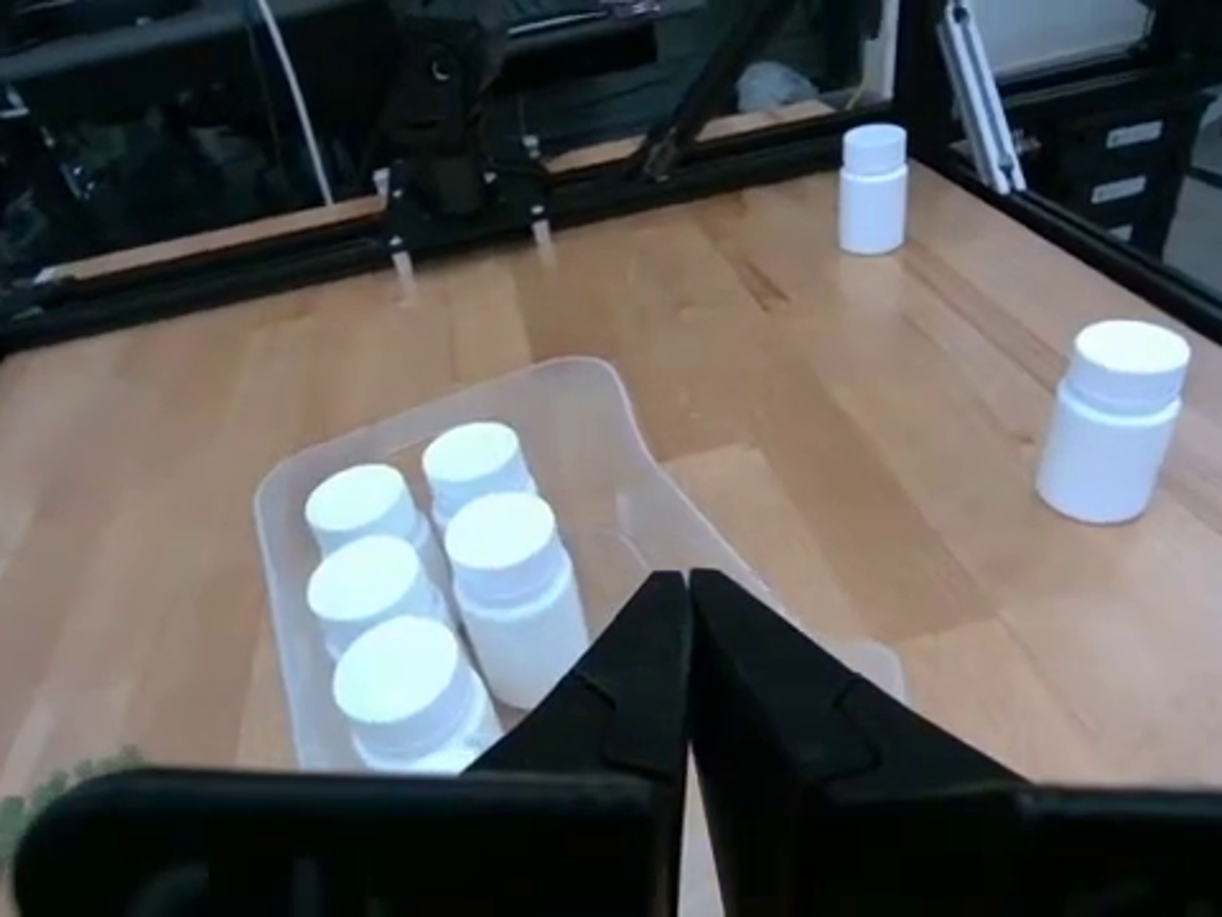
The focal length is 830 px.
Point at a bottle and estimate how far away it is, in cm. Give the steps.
Pixel: (1116, 416)
Edge pixels: (1091, 520), (1136, 322)
Apparent size = √((1136 − 1091)² + (520 − 322)²) = 203 px
Real size ≈ 7.7 cm
Distance = focal length × real size ÷ apparent size = 830 × 7.7 ÷ 203 = 31.5 cm
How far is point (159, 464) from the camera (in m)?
0.464
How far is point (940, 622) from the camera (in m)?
0.298
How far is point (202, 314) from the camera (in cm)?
62.0
